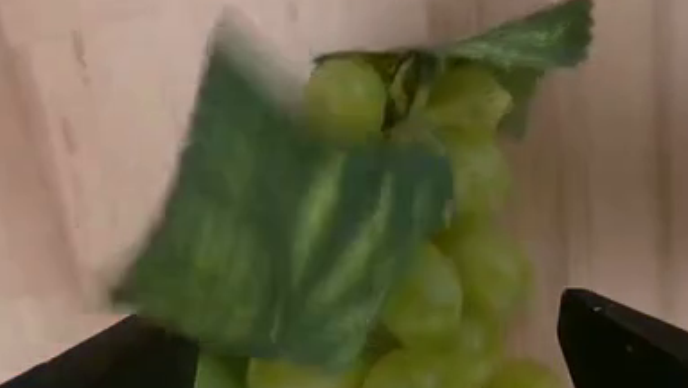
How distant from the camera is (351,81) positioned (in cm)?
9.7

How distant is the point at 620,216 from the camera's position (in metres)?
0.140

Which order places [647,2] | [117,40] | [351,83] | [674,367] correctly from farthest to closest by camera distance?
[117,40]
[647,2]
[351,83]
[674,367]

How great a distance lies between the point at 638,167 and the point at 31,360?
0.182 meters

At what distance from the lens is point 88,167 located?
0.527 ft

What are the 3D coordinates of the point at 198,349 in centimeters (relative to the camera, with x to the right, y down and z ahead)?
(-2.6, 2.7, 10.1)

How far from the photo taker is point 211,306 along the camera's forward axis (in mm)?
81

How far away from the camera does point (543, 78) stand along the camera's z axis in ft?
0.446

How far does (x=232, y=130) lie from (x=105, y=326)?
0.116 meters

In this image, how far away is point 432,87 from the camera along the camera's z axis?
0.107m

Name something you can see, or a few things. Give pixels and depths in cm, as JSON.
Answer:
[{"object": "green grapes", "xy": [446, 352], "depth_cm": 9.9}, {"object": "cloth leaf", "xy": [286, 234], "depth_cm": 8.2}]

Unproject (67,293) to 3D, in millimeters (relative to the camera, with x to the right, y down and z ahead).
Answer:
(-83, 30, 171)

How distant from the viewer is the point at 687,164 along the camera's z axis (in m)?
0.135

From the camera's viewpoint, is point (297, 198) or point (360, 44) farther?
point (360, 44)

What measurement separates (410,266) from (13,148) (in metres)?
0.129

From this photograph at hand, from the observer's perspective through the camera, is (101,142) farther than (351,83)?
Yes

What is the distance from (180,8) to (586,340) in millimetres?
119

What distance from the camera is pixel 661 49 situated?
131 millimetres
